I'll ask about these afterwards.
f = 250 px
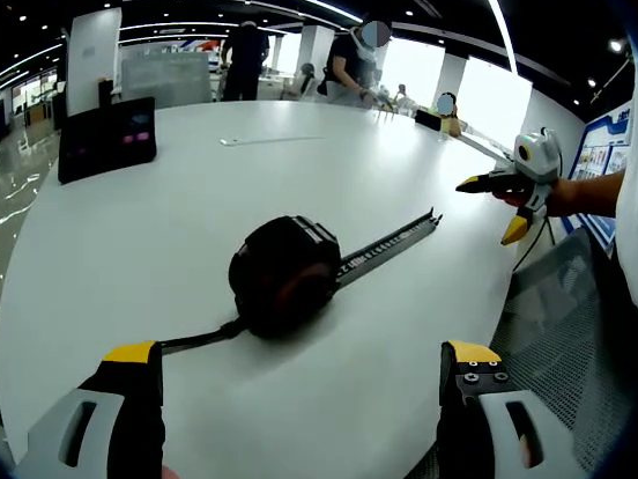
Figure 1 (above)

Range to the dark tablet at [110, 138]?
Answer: approx. 31.0 centimeters
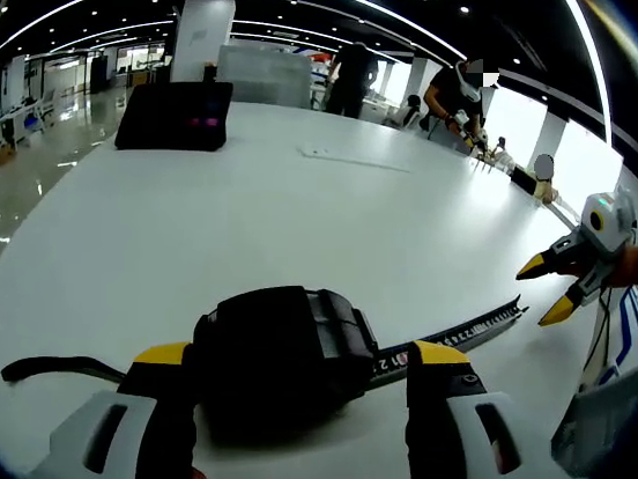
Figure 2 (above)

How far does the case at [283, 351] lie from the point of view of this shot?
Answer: approx. 7.2 centimeters
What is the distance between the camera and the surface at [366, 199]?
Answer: approx. 36.8 centimeters
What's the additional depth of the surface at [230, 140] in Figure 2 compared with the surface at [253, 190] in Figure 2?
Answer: approx. 13.8 centimeters
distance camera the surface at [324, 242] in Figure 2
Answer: approx. 26.2 centimeters
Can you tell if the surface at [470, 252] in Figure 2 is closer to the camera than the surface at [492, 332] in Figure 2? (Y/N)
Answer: N
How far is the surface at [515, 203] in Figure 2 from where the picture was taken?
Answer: approx. 75.7 centimeters
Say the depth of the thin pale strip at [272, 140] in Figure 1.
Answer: approx. 56.1 centimeters
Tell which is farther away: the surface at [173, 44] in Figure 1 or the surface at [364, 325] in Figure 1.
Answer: the surface at [173, 44] in Figure 1
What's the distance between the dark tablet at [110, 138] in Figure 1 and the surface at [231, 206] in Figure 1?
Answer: approx. 31.8 centimeters
